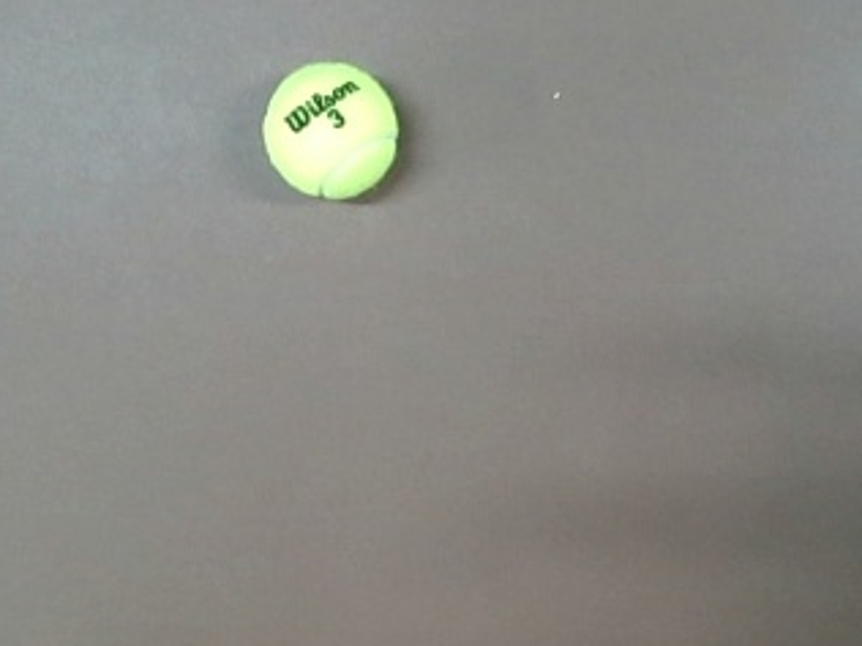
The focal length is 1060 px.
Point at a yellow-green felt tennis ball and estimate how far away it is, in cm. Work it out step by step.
Pixel: (331, 113)
Opposite edges: (263, 130), (396, 130)
Size in pixels = 396 - 263 = 133 px
Actual size ≈ 6.8 cm
Depth = focal length × actual size / size in pixels = 1060 × 6.8 / 133 = 54.2 cm
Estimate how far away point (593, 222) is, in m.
0.594
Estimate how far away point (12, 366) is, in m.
0.613
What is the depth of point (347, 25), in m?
0.571
